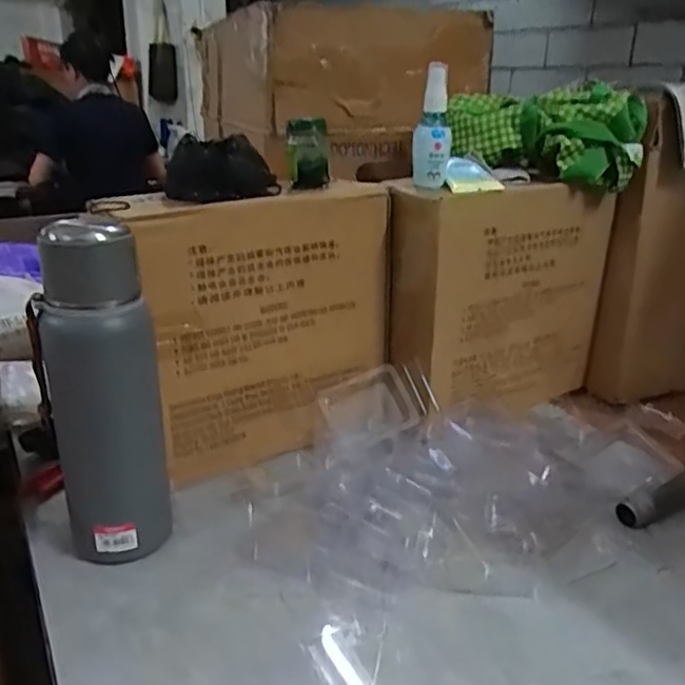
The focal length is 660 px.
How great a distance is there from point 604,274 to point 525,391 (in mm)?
177

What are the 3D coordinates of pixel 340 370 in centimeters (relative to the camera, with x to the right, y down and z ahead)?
(-0.2, 3.1, 73.9)

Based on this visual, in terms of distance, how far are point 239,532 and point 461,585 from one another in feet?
0.66

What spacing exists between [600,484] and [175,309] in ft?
1.43

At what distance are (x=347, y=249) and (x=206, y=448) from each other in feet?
0.82

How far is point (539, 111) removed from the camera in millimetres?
774

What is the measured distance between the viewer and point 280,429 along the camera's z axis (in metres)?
0.70

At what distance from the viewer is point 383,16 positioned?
857mm

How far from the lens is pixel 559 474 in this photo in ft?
2.06

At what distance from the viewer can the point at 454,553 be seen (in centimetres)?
55.9

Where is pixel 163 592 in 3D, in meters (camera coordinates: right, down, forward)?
(-0.142, 0.199, 0.522)

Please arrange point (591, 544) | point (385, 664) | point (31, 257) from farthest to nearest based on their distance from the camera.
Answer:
point (31, 257) > point (591, 544) > point (385, 664)

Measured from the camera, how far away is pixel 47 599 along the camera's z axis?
521mm

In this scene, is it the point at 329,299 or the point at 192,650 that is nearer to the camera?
the point at 192,650

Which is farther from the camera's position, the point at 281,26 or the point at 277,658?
the point at 281,26

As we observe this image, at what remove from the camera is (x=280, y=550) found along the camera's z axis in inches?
22.25

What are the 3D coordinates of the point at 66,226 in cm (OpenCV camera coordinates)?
(-19.7, -8.3, 47.1)

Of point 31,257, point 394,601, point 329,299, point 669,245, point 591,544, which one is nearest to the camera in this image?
point 394,601

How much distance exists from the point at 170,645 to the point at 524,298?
0.51m

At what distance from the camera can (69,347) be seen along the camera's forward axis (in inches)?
20.39

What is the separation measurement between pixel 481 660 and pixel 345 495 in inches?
7.62

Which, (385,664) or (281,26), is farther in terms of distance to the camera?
(281,26)

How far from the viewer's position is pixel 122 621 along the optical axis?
497 mm
